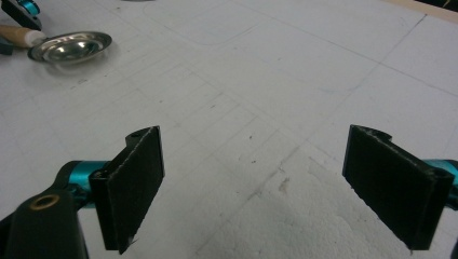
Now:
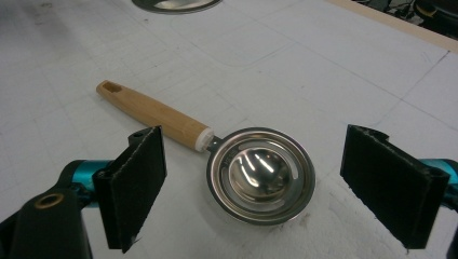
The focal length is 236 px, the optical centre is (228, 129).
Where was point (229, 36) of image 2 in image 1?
[203, 17]
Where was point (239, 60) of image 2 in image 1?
[214, 39]
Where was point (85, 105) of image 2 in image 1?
[56, 93]
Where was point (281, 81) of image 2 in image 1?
[257, 55]
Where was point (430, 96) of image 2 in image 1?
[408, 58]
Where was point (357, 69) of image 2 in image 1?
[334, 38]
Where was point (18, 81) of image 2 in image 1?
out of view
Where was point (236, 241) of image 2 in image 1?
[213, 211]
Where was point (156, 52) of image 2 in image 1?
[128, 38]
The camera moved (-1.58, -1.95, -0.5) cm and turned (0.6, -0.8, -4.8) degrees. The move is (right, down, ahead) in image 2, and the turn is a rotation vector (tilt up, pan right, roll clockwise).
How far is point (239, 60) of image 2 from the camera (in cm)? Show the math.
Match in image 1: (214, 39)
Lens distortion: small
Without the rotation = (214, 39) rotated by (-0.6, 0.8, 4.8) degrees = (225, 41)
Parallax in y = 41 - 60 = -19 px
Pixels from centre = 41 - 129 = -88 px
Depth = (focal length × move down - pixels from centre × move ahead) / parallax = (236 × (-1.95) - (-88) × (-0.5)) / (-19) = (-460.2 - 44) / (-19) = -504.2 / (-19) = 26.5 cm
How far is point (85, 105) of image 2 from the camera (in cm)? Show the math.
Match in image 1: (56, 93)
Lens distortion: small
Without the rotation = (56, 93) rotated by (-0.6, 0.8, 4.8) degrees = (65, 82)
Parallax in y = 82 - 105 = -23 px
Pixels from centre = 82 - 129 = -47 px
Depth = (focal length × move down - pixels from centre × move ahead) / parallax = (236 × (-1.95) - (-47) × (-0.5)) / (-23) = (-460.2 - 23.5) / (-23) = -483.7 / (-23) = 21.0 cm
